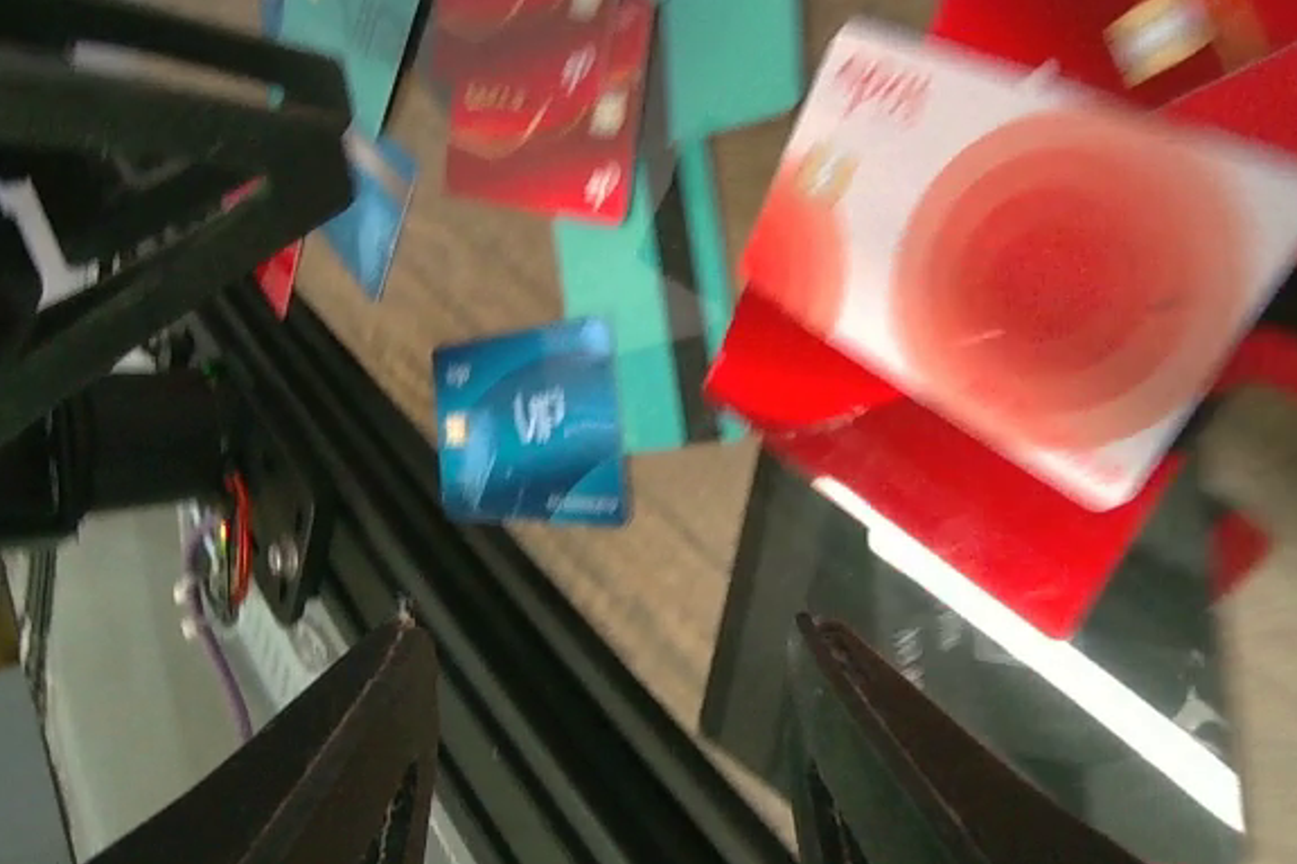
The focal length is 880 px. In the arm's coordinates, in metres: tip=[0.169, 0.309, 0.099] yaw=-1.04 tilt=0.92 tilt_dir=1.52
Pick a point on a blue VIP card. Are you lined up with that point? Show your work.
Blue VIP card: at (526, 402)
Going straight down, the gripper lands at: (976, 560)
Offset right in the image ≈ -0.129 m
Offset up in the image ≈ 0.023 m
Image right, in the arm's axes = (cos(yaw), sin(yaw)) = (cos(-1.04), sin(-1.04)) = (0.506, -0.862)
Image up, in the arm's axes = (-sin(yaw), cos(yaw)) = (0.862, 0.506)
Move = offset right × image right + offset up × image up = -0.129 × (0.506, -0.862) + 0.023 × (0.862, 0.506) = (-0.045, 0.123) m
New position = tip + move = (0.169, 0.309) + (-0.045, 0.123) = (0.124, 0.432) m
Length of the move = √((-0.045)² + 0.123²) = 0.131 m
Lined up (within 0.02 m)? 0.131 ≥ 0.02, so no
